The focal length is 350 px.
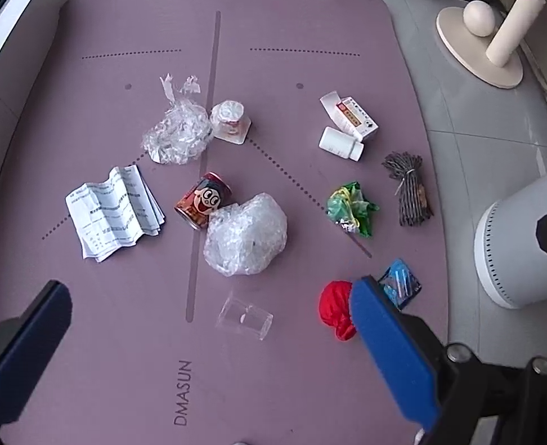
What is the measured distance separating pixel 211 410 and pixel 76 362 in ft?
0.86

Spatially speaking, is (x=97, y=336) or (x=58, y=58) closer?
(x=97, y=336)

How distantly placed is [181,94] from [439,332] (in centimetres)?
72.9

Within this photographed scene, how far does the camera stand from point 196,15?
0.77m

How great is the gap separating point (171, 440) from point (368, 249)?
1.618 feet

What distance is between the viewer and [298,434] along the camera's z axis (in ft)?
1.72

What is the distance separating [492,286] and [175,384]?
62.9 cm

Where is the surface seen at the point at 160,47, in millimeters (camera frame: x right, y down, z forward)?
(-268, -433, 739)

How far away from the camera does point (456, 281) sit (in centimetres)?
63.3

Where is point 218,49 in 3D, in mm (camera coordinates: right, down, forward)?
(-123, -415, 748)

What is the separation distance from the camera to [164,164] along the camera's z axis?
2.121 ft

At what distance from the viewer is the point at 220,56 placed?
2.430 feet

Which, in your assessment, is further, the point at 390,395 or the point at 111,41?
the point at 111,41

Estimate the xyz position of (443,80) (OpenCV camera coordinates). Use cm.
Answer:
(46.9, -35.5, 78.6)

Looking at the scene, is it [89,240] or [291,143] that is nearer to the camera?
[89,240]

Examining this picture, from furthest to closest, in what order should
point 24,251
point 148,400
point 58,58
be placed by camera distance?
point 58,58 > point 24,251 > point 148,400

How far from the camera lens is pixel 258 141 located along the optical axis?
26.74 inches

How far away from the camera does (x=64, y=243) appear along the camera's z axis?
0.58 m

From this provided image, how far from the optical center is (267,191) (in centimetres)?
64.9

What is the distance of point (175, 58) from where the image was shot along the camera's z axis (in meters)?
0.73

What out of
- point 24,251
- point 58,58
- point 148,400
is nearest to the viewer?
point 148,400

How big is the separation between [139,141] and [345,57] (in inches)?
20.78

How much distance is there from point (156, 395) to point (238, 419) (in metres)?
0.15
